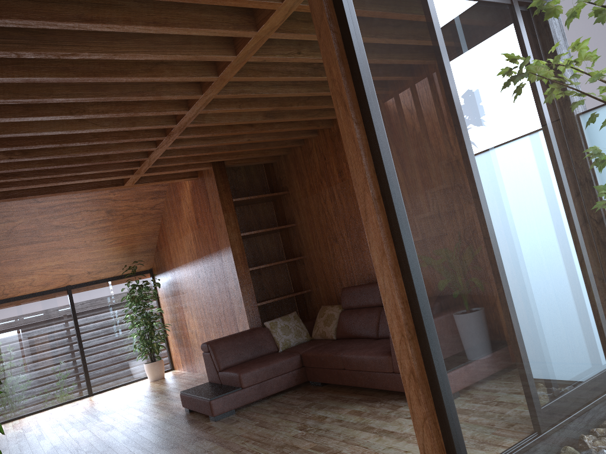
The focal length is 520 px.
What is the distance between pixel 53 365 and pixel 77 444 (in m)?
2.91

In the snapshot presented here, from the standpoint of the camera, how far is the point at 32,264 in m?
6.66

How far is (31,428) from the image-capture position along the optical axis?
19.2 ft

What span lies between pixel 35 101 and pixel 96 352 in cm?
527

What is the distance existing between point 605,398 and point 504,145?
85cm

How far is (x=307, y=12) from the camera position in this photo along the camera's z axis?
105 inches

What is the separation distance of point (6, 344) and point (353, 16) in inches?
261

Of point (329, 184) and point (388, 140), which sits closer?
point (388, 140)

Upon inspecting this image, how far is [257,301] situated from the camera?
5957mm

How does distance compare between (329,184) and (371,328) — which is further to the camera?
(329,184)

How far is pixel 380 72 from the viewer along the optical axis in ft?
7.10

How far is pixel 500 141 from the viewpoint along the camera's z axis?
175cm

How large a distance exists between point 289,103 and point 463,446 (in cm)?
288

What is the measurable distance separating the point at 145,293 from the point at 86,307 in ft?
3.18

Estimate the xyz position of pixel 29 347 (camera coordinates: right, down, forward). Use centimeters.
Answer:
(-375, 156, 697)

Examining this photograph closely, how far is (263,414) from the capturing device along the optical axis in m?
4.07

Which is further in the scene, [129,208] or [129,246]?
[129,246]

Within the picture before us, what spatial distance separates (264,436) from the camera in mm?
3502

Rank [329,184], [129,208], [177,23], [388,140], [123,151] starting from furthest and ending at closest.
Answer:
[129,208] > [329,184] > [123,151] > [177,23] > [388,140]

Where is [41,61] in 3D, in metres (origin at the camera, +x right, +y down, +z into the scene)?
(-1.39, -0.87, 2.70)

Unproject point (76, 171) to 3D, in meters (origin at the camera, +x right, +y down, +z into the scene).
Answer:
(-2.05, -0.51, 4.56)

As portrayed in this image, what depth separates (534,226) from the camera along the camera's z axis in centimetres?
170

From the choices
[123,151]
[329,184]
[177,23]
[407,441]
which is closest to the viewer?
[177,23]
